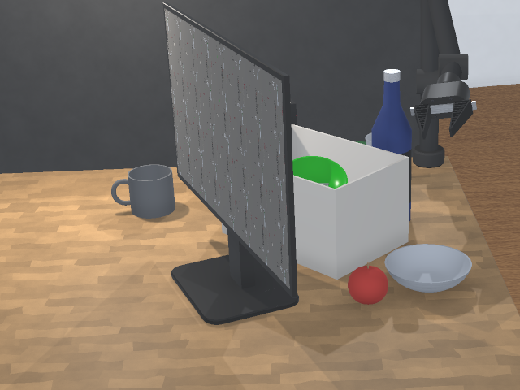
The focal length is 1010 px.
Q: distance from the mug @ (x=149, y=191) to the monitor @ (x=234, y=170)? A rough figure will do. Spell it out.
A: forty-five centimetres
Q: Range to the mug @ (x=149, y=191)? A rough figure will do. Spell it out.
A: two hundred three centimetres
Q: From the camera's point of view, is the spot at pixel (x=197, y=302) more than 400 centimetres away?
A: no
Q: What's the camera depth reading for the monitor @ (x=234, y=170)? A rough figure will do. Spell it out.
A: one hundred sixty-one centimetres
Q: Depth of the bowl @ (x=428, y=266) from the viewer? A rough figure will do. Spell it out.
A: one hundred seventy-eight centimetres
